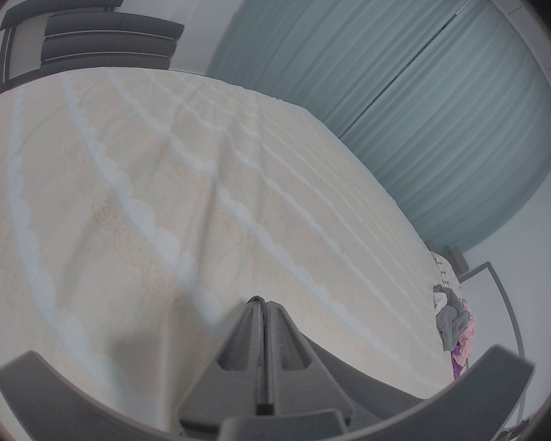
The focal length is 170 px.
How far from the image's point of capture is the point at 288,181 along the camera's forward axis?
24.0 centimetres

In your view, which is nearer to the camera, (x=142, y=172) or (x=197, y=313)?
(x=197, y=313)

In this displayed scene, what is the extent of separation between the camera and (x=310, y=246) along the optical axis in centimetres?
18.6

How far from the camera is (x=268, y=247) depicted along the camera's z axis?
149 millimetres

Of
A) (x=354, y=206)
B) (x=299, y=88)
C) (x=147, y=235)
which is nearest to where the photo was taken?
(x=147, y=235)

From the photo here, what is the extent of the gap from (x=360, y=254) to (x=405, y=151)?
1.38 meters

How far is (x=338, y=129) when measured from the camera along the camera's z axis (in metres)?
1.24

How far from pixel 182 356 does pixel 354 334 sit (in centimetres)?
16.4

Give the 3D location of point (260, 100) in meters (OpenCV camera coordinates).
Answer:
(-0.045, -0.387, 0.471)

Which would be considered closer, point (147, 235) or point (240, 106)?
point (147, 235)

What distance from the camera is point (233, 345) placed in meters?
0.06

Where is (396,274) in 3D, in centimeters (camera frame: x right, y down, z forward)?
(25.9, 11.5, 30.6)

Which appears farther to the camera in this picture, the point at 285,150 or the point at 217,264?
the point at 285,150

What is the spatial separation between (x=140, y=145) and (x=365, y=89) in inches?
60.20

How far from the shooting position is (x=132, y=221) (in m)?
0.09

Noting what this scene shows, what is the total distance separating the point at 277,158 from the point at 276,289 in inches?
8.07

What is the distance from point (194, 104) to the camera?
21.9 centimetres

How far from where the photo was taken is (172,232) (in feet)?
0.33

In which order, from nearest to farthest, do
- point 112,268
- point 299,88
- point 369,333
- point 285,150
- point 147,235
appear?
point 112,268 → point 147,235 → point 369,333 → point 285,150 → point 299,88

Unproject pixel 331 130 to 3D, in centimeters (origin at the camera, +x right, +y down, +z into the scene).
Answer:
(47.1, -75.0, 127.0)

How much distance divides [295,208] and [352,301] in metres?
0.13

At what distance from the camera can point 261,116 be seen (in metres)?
0.36

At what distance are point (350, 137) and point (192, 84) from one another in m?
1.31
